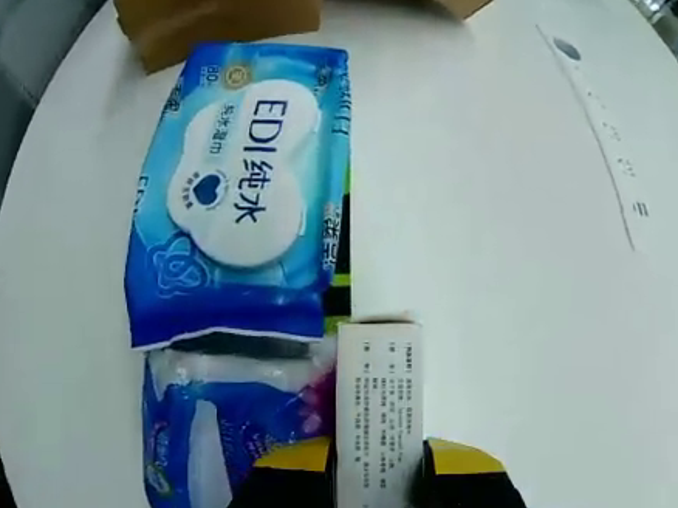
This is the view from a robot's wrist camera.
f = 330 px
**From where the camera is, is the narrow white carton at column 376, row 477 the more distant one compared to the surface at column 262, row 335? True or false?**
False.

**Is the surface at column 506, row 137 nearer to the point the photo was taken from than the surface at column 229, row 253? True or false?**
False.

**Is the surface at column 523, row 307 nearer to the camera than the pack at column 245, row 214, or the other way round?**
The pack at column 245, row 214.

**depth of the surface at column 592, row 422 relative to the surface at column 222, row 339, how much more
Answer in centimetres.**
2.7 centimetres.

**Could you estimate how far the surface at column 212, row 254 is from the camera (centimetres)?**
14.5 centimetres.

